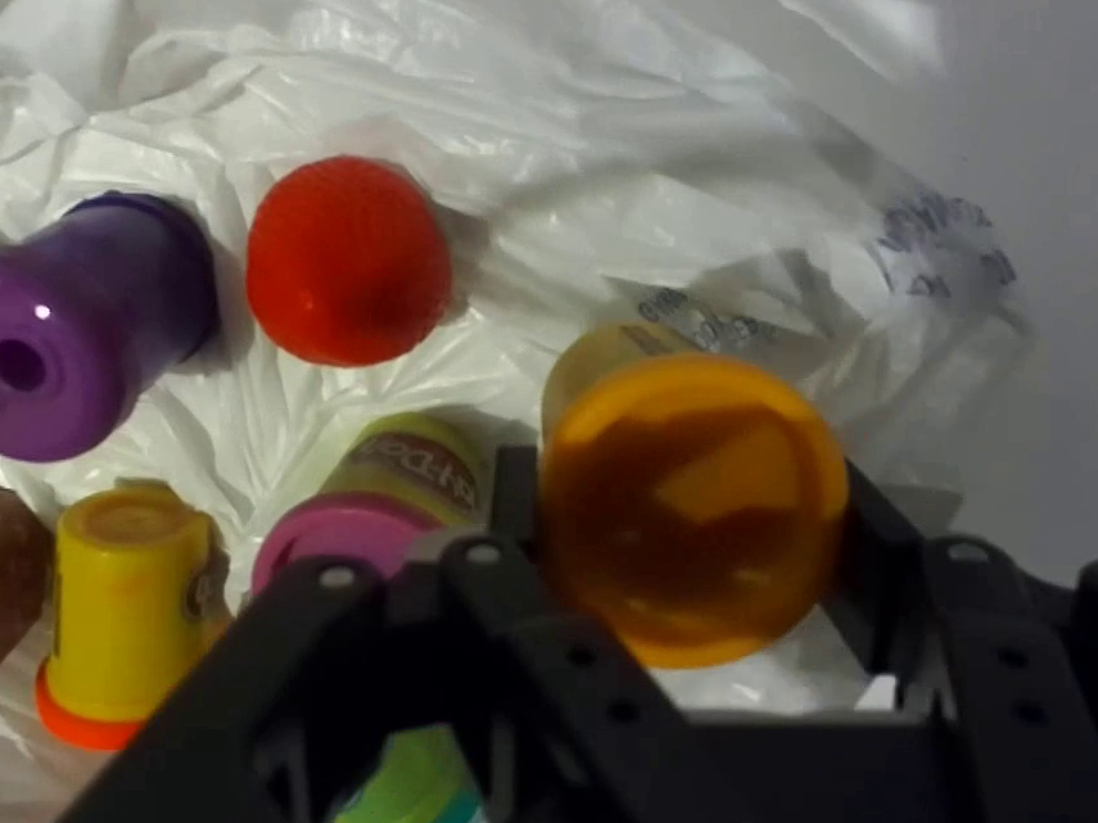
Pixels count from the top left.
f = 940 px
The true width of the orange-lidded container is 46 mm.
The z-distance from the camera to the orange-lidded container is 143 mm.
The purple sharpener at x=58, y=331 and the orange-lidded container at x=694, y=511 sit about 124 mm from each other.
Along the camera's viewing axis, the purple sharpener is 182 mm out.
